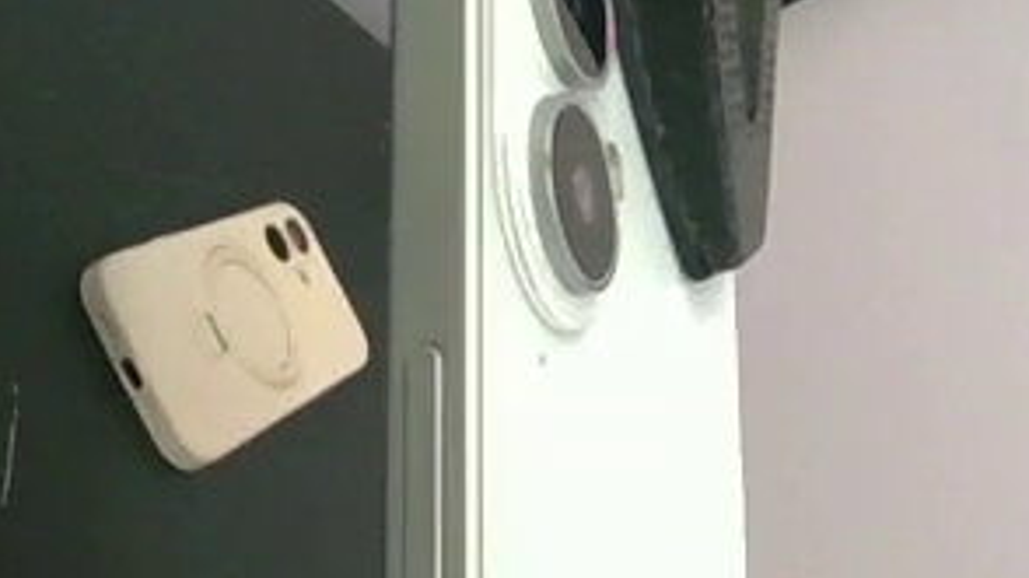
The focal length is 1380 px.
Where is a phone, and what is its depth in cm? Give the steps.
Position in the image: (225, 324)
Edges: (180, 234), (274, 422)
Size in the image = √((274 − 180)² + (422 − 234)²) = 210 px
Real size ≈ 7.4 cm
Depth = focal length × real size / size in the image = 1380 × 7.4 / 210 = 48.6 cm
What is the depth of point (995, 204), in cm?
74.8
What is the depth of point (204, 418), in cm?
45.7
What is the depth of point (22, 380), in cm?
40.2
